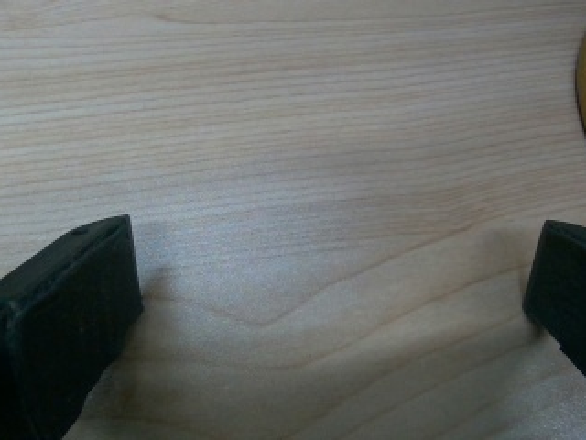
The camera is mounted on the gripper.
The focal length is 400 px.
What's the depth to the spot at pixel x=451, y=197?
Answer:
11 centimeters
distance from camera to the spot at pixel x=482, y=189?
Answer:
11 centimeters
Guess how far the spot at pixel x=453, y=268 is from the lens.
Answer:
10 centimeters
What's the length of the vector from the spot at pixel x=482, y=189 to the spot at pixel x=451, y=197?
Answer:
1 centimeter
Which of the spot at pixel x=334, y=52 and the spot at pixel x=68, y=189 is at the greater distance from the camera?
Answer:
The spot at pixel x=334, y=52
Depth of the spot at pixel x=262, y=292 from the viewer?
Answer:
10 centimeters
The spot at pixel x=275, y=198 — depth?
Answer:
11 centimeters
